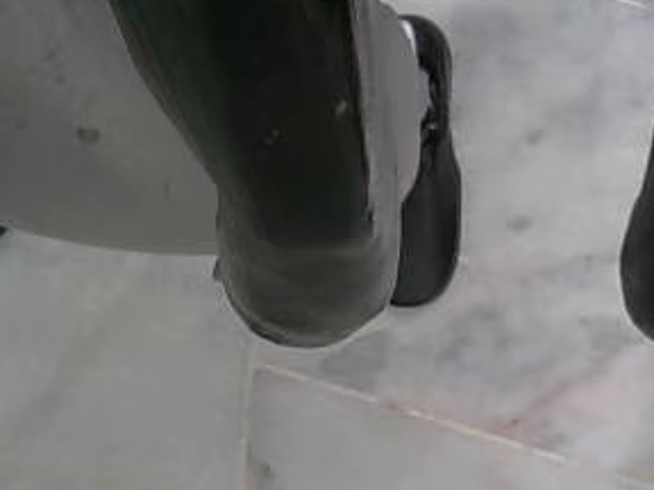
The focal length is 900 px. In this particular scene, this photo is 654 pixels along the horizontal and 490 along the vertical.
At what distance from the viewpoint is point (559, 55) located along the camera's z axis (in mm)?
597

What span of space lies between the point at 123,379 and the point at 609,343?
0.332 metres

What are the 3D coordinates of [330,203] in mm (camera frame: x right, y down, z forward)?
(0, -3, 73)

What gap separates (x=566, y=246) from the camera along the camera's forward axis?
0.588 meters

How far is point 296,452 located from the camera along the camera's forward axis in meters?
0.607

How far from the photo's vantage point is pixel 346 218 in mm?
76

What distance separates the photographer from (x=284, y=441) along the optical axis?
609 mm

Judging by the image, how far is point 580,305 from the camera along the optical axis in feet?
1.915

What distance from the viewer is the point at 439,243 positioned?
0.580m

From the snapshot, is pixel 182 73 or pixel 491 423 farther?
pixel 491 423

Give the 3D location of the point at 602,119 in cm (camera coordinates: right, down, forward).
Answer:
(18.5, -8.4, 58.9)

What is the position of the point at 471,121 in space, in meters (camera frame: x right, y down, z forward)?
(0.098, -0.083, 0.603)

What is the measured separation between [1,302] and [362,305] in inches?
23.70

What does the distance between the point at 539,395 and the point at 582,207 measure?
13.0 centimetres

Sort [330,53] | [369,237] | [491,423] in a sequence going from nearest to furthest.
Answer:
[330,53] → [369,237] → [491,423]

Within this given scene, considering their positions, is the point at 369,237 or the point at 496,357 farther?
the point at 496,357

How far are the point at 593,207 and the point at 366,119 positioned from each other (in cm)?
54.6

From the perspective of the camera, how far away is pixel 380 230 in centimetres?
8.5

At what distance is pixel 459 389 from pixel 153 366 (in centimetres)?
21.1

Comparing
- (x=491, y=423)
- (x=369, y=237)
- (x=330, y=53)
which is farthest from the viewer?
(x=491, y=423)

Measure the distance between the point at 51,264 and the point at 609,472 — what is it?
40.8 cm

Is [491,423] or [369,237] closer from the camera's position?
[369,237]

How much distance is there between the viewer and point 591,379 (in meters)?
0.579
